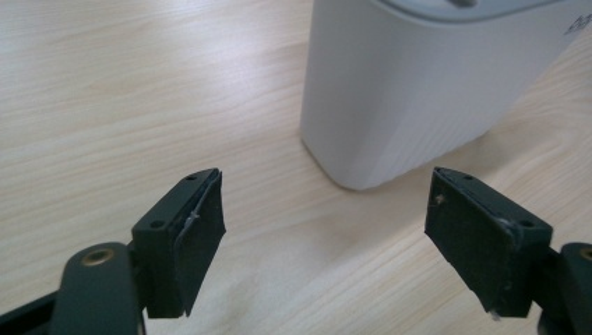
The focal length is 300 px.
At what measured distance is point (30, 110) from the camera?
0.648 ft

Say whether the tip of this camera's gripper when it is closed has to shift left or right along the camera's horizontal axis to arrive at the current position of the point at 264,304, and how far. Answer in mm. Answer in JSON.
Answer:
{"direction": "left", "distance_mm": 25}

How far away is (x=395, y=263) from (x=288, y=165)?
0.09m

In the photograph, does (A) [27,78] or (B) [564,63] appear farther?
(B) [564,63]

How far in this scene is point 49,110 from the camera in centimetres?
20.0

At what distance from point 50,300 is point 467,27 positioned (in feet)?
0.43

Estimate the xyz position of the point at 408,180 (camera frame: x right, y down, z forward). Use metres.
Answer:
(0.073, 0.008, 0.197)

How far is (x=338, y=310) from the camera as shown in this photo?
147mm

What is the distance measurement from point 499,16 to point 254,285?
0.15m

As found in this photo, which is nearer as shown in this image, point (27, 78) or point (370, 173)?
point (370, 173)

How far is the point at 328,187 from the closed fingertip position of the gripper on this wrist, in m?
0.07

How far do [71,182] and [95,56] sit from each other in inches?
4.76

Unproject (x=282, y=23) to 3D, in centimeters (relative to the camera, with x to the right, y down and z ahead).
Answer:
(-1.3, -14.2, 29.5)

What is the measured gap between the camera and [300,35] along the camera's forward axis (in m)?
0.28

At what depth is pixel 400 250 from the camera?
16.8cm

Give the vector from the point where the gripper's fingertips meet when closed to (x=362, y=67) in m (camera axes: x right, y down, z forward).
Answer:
(0.017, -0.048, 0.009)

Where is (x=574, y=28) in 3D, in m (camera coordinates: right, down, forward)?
(0.134, -0.067, 0.146)

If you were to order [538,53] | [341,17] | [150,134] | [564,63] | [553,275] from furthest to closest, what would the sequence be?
[564,63]
[150,134]
[538,53]
[341,17]
[553,275]

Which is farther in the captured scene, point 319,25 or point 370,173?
point 370,173

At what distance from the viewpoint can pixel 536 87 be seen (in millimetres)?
277

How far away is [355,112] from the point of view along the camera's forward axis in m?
0.14

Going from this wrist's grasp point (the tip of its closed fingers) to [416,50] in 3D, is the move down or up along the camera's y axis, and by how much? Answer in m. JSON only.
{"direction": "up", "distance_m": 0.048}

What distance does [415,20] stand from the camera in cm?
9.6

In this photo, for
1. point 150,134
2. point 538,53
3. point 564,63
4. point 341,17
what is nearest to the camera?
point 341,17

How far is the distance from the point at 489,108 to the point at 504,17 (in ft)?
0.29

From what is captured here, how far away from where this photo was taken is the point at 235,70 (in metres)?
0.24

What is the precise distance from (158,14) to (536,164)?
1.122 feet
